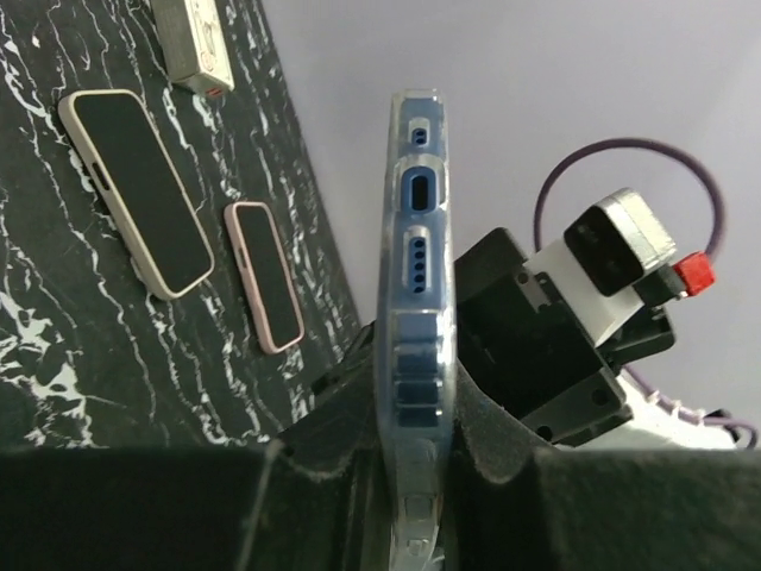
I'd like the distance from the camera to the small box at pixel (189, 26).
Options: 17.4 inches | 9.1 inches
17.4 inches

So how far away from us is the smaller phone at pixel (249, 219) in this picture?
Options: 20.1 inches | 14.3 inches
20.1 inches

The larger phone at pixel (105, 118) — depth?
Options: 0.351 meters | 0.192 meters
0.351 meters

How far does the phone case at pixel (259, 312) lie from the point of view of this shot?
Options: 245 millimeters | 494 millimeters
494 millimeters

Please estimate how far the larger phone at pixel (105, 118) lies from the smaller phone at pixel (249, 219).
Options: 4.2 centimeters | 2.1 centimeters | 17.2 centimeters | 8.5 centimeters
17.2 centimeters

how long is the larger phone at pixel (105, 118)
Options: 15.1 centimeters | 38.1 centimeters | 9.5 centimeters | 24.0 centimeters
15.1 centimeters

